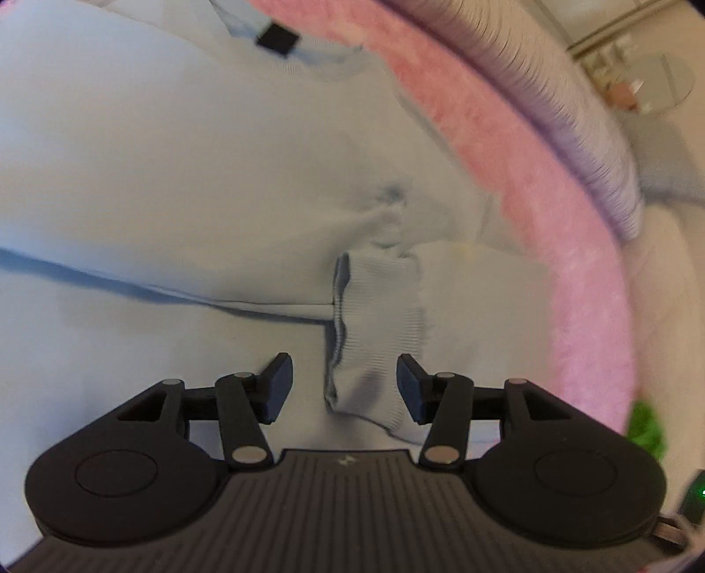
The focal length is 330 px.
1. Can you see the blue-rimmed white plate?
No
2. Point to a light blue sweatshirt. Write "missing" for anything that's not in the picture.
154,176
